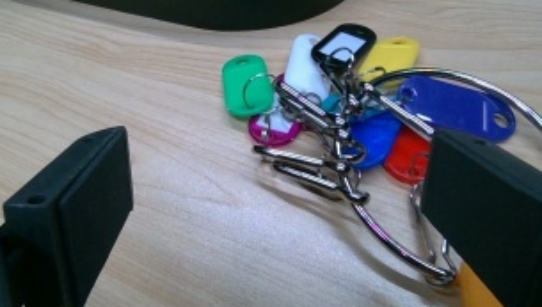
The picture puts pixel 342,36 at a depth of 7.7 inches.
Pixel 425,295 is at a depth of 4.8 inches.
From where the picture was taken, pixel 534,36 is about 7.8 inches away.
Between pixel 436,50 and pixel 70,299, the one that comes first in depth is pixel 70,299.
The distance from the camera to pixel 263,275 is 5.0 inches.
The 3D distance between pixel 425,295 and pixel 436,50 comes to 4.9 inches.
